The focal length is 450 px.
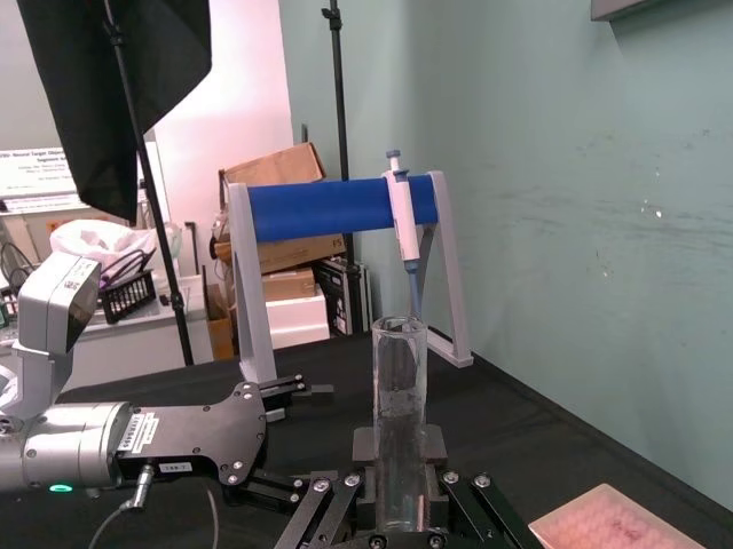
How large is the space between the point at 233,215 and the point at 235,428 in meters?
0.278

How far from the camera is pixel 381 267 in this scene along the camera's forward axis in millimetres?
1684

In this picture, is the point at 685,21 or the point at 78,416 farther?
the point at 685,21

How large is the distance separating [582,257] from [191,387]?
69.2cm

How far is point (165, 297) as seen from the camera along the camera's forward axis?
47.12 inches

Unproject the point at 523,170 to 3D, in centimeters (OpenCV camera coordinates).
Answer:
(31.3, -22.8, 92.2)

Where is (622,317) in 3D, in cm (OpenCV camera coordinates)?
(42.8, 6.1, 76.2)

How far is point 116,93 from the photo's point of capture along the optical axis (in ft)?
3.269

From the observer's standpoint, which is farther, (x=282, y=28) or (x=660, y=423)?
(x=282, y=28)

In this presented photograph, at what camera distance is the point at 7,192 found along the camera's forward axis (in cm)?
224.5

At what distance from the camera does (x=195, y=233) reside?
8.242ft

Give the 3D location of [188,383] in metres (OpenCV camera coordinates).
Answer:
(-0.260, 0.145, 0.639)

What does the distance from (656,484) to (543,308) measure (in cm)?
55.4

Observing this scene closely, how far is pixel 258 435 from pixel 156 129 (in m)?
2.449

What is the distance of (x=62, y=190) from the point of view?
233.7cm

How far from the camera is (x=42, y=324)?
22.8 centimetres

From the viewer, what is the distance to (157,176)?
93.34 inches

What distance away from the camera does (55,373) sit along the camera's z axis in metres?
0.260

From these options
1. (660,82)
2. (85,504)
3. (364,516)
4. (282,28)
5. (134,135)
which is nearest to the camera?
(364,516)

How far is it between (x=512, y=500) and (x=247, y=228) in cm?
39.1

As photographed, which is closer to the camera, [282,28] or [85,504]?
[85,504]

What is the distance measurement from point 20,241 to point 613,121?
5.695 feet

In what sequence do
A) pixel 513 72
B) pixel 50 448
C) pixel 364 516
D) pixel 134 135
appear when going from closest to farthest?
1. pixel 364 516
2. pixel 50 448
3. pixel 513 72
4. pixel 134 135
